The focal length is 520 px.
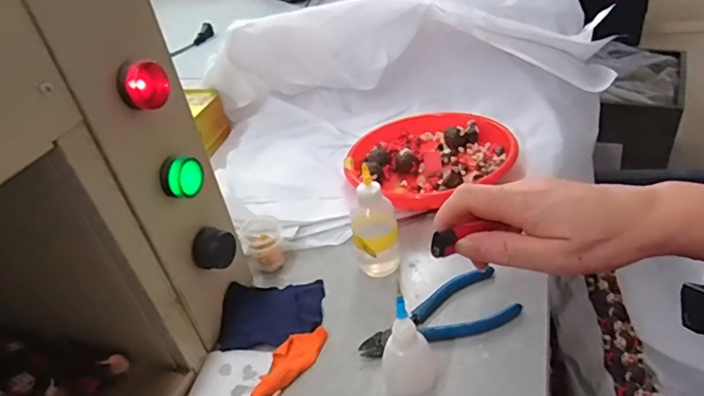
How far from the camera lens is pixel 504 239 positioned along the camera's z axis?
320 mm

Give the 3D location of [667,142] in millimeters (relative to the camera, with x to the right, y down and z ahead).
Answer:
(937, -166, 1500)

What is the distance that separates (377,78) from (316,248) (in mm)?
292

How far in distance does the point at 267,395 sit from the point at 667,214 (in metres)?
0.29

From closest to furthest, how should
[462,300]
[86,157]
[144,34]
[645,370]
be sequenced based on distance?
[86,157] → [144,34] → [462,300] → [645,370]

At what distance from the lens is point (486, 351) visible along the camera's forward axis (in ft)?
1.23

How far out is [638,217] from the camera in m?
0.30

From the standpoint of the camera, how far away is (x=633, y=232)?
29.4 cm

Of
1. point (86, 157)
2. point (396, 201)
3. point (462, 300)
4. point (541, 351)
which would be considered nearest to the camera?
point (86, 157)

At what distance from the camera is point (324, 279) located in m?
0.46

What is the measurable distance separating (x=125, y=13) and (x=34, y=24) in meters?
0.06

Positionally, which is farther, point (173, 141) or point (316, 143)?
point (316, 143)

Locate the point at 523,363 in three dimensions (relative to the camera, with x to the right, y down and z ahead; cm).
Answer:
(12.4, 12.0, 36.2)

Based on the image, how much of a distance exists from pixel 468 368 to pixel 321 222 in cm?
21.5

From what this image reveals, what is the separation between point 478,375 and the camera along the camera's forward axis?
1.173 feet

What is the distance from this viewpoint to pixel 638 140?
4.930 feet

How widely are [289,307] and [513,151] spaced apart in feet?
0.93

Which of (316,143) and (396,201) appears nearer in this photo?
(396,201)

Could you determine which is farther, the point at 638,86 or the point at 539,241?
the point at 638,86

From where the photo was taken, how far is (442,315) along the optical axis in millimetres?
407

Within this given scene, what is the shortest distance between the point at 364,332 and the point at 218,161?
1.074 ft

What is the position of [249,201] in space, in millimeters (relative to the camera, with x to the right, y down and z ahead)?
(-109, 4, 557)

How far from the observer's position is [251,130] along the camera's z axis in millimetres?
664
